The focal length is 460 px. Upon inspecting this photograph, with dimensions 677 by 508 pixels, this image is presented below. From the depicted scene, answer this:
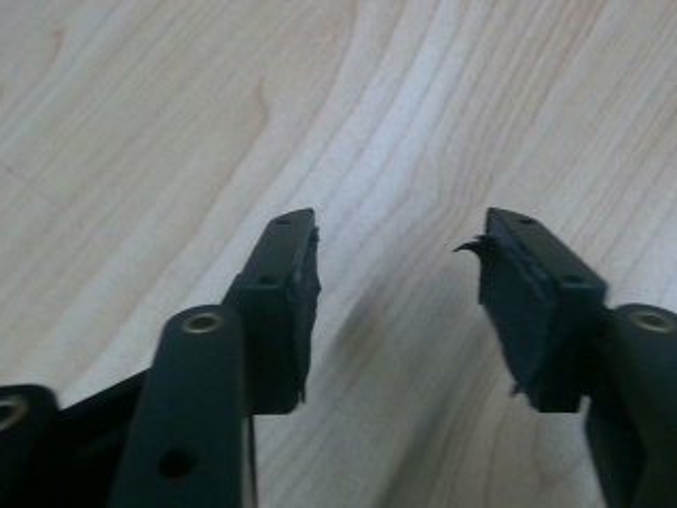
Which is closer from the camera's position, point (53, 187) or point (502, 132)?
point (502, 132)

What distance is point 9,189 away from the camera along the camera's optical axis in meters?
0.16

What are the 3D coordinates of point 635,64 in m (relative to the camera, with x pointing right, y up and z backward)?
(0.087, 0.056, -0.128)

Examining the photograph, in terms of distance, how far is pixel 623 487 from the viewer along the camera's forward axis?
0.06 meters

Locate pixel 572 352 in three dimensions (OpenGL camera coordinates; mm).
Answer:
(39, -16, -73)

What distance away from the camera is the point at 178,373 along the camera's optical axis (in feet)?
0.21

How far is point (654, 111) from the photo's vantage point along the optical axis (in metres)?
0.12

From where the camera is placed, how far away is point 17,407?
0.06 m

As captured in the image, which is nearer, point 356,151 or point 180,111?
point 356,151

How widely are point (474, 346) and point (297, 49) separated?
0.375 ft

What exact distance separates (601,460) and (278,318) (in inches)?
2.20

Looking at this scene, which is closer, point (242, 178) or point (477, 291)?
point (477, 291)

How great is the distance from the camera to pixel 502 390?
10.4 cm

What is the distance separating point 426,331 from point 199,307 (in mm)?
58

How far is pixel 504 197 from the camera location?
12.2cm

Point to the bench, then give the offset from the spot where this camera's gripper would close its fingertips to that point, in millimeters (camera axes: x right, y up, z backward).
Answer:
(513, 96), offset (34, 53, -21)

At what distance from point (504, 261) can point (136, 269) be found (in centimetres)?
10.4

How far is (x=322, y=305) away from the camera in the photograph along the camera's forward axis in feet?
0.40
